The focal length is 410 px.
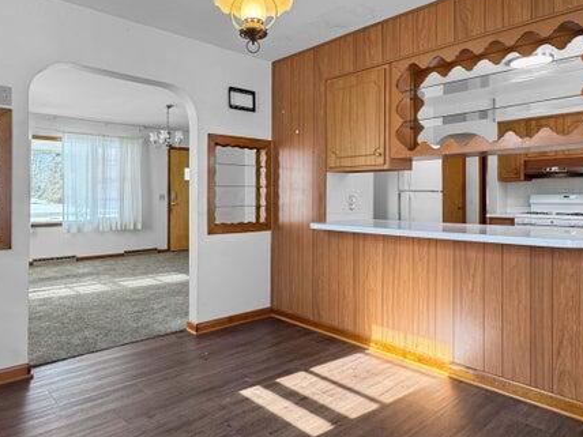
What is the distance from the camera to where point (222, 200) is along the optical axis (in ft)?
18.2

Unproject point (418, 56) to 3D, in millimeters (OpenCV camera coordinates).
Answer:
(944, -1213, 3083)

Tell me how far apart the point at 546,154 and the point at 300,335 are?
3859mm

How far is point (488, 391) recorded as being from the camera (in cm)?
266

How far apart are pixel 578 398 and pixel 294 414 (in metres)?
1.53

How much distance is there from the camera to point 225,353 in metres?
3.24

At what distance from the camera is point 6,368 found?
268 centimetres

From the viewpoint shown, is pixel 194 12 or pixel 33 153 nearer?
pixel 194 12

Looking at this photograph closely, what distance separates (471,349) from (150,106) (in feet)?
18.1

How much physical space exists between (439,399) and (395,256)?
1034mm

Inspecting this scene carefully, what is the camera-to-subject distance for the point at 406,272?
10.3 feet

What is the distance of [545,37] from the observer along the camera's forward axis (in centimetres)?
253

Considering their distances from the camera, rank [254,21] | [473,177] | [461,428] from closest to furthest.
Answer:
[254,21] → [461,428] → [473,177]

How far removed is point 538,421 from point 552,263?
849mm

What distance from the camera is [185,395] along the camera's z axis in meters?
2.55

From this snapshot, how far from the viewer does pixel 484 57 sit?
9.40 feet

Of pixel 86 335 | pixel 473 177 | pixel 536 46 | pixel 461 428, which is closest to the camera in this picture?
pixel 461 428

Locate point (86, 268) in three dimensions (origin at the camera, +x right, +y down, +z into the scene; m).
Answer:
(-3.29, 0.80, 6.55)

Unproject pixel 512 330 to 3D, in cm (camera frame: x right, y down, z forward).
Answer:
(133, 67, 259)

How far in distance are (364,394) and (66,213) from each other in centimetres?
638

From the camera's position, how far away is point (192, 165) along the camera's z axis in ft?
12.2

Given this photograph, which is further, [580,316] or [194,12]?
[194,12]
